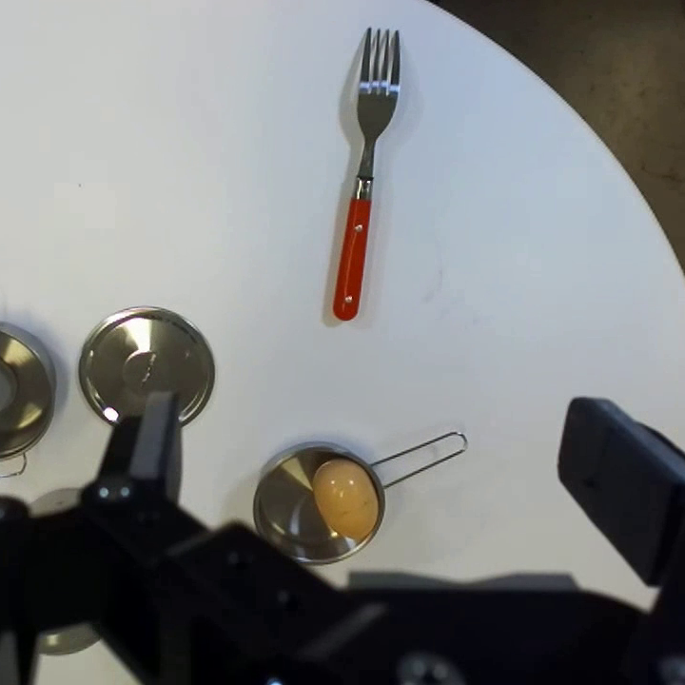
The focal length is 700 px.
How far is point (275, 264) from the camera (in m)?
0.494
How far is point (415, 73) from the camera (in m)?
0.463
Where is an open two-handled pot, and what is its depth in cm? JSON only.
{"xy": [23, 357], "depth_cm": 49.0}
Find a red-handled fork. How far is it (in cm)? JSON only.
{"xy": [353, 251], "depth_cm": 47.9}
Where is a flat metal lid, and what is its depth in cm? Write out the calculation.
Position in the image: (146, 342)
Edge pixels: (78, 365), (214, 367)
Span in pixels = sqrt((214 - 78)**2 + (367 - 365)**2) = 136 px
Real span ~ 9.9 cm
Depth = focal length * real span / span in pixels = 700 * 9.9 / 136 = 51.0 cm
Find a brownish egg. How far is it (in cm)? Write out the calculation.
Position in the image: (346, 500)
Edge pixels: (328, 460), (366, 538)
Span in pixels = sqrt((366 - 328)**2 + (538 - 460)**2) = 87 px
Real span ~ 6.2 cm
Depth = focal length * real span / span in pixels = 700 * 6.2 / 87 = 49.9 cm
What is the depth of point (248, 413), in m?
0.523
